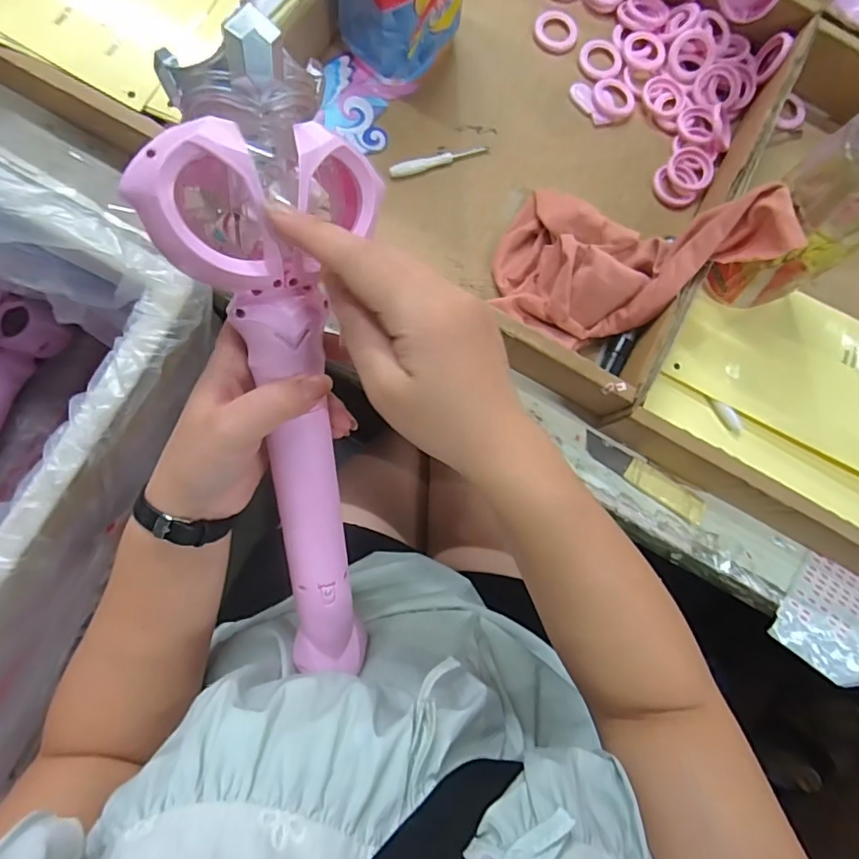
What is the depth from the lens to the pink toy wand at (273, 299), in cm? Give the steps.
Edge pixels: (163, 130), (362, 666)
Physical span across the line of sight ≈ 31.5 cm
Span in the image = sqrt((362 - 163)^2 + (666 - 130)^2) = 572 px
Focal length ≈ 520 px
Distance = focal length * physical span / span in the image = 520 * 31.5 / 572 = 28.6 cm
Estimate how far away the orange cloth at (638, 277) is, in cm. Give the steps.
Edge pixels: (495, 253), (805, 244)
Physical span across the line of sight ≈ 22.3 cm
Span in the image = sqrt((805 - 495)^2 + (253 - 244)^2) = 310 px
Distance = focal length * physical span / span in the image = 520 * 22.3 / 310 = 37.4 cm
